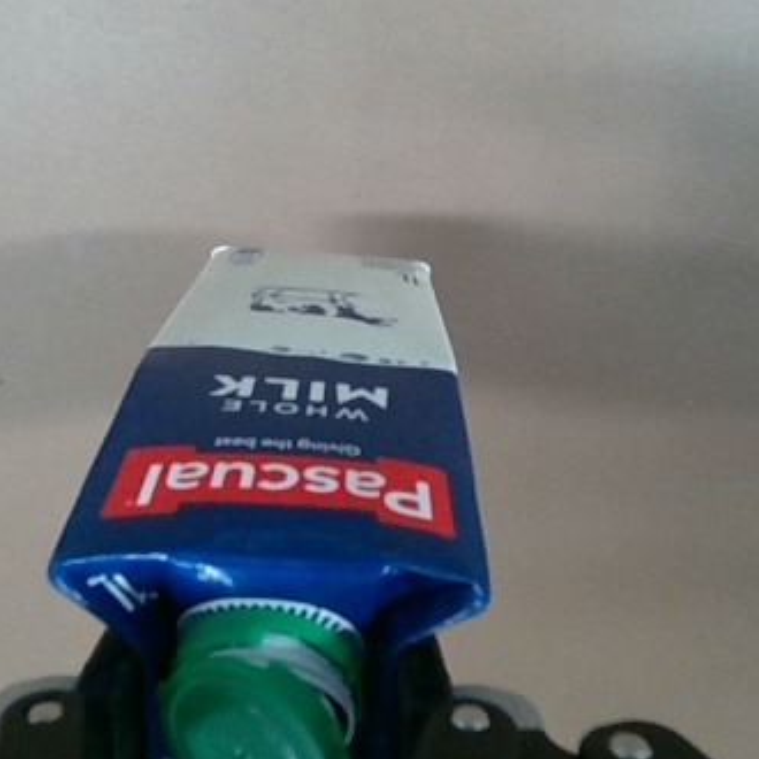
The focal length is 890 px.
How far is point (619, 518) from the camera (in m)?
0.472
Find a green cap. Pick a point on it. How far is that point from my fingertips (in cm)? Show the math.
Where the fingertips would meet: pixel (275, 673), depth ≈ 16.4 cm
Green cap: pixel (261, 744), depth ≈ 12.7 cm
Ahead = object depth − fingertip depth = 12.7 − 16.4 = -3.7 cm
Right of the fingertips ≈ 0.0 cm
Down from the fingertips ≈ -0.4 cm
Straight-line distance = √(ahead² + right² + down²) = √((-3.7)² + 0.0² + (-0.4)²) = 3.7 cm
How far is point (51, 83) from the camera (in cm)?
41.1
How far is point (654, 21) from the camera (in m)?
0.397
